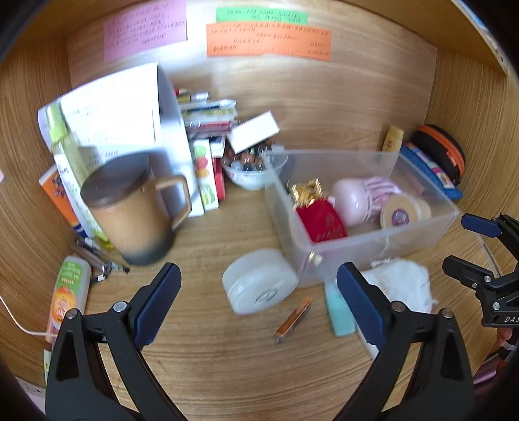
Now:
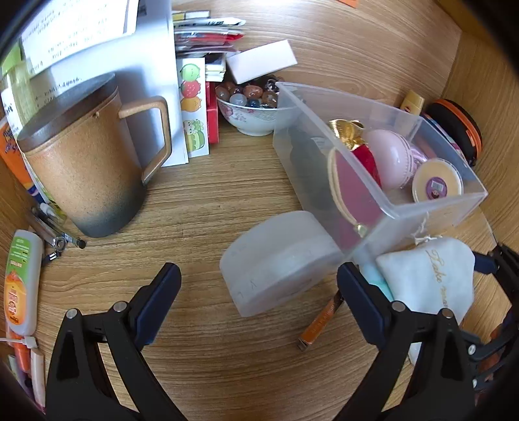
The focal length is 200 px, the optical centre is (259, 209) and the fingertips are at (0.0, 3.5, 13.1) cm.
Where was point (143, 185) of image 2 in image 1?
[172, 231]
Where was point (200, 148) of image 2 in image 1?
[211, 203]
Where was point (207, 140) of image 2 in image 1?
[217, 197]
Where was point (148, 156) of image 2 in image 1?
[175, 211]
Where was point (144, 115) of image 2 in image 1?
[170, 183]
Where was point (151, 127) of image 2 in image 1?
[176, 192]
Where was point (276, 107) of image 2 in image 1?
[264, 169]
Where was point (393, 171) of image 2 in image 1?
[352, 213]
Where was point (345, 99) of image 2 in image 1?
[316, 156]
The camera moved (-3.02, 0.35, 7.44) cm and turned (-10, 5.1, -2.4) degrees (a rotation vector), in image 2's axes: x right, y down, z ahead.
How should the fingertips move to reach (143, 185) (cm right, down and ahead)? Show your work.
In image 1: (172, 231)
Lens distortion: too large to triangulate
Estimated depth ~ 15.3 cm
Right of the camera ~ -10.2 cm
Down from the camera ~ -2.1 cm
From the fingertips = (right, down, depth) - fingertips = (-10.2, -2.1, 15.3) - (0.0, 3.5, 13.1) = (-10.2, -5.6, 2.2) cm
Would the fingertips close on that exact spot? no
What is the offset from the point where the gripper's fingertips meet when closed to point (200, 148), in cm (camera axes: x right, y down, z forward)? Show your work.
In image 1: (211, 203)
Lens distortion: too large to triangulate
Estimated depth ~ 20.0 cm
Right of the camera ~ -6.3 cm
Down from the camera ~ -6.5 cm
From the fingertips = (right, down, depth) - fingertips = (-6.3, -6.5, 20.0) - (0.0, 3.5, 13.1) = (-6.3, -10.0, 6.9) cm
Would the fingertips close on that exact spot? no
